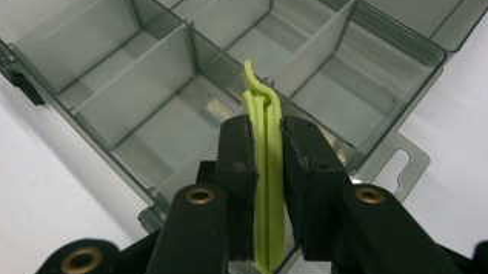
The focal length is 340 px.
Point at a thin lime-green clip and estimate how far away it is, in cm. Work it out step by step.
Location: (265, 171)
Edge pixels: (260, 82), (273, 270)
Span in pixels = √((273 - 260)² + (270 - 82)²) = 188 px
Real span ≈ 4.8 cm
Distance from the camera = focal length · real span / span in pixels = 340 · 4.8 / 188 = 8.7 cm
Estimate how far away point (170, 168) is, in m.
0.165
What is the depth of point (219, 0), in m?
0.160
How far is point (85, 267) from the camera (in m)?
0.055
